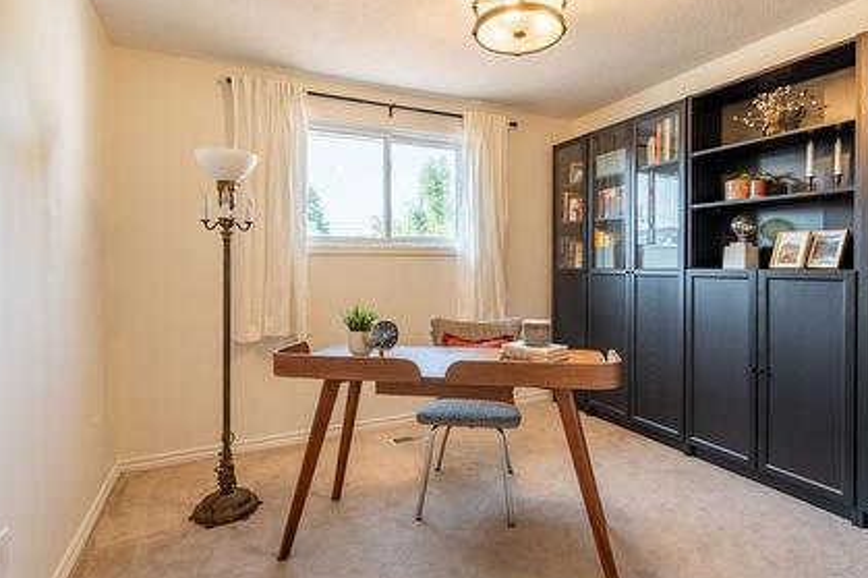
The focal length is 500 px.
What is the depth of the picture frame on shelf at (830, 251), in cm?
238.1
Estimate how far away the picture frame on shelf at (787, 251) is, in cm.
255.7
